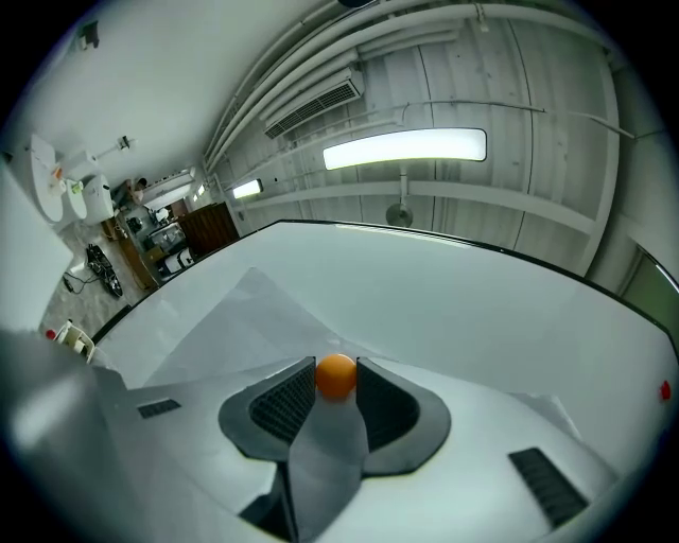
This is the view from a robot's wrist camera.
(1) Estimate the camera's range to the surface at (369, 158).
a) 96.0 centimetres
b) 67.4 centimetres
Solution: a
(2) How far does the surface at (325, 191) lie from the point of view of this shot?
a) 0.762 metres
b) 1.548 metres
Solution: b
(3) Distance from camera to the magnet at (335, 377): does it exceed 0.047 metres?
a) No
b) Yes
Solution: b
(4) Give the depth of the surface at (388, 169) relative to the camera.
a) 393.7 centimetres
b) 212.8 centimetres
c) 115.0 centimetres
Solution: c
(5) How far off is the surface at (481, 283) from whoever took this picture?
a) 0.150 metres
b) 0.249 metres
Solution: a
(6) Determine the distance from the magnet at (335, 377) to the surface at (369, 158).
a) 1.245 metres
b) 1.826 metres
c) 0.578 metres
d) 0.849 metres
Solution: a
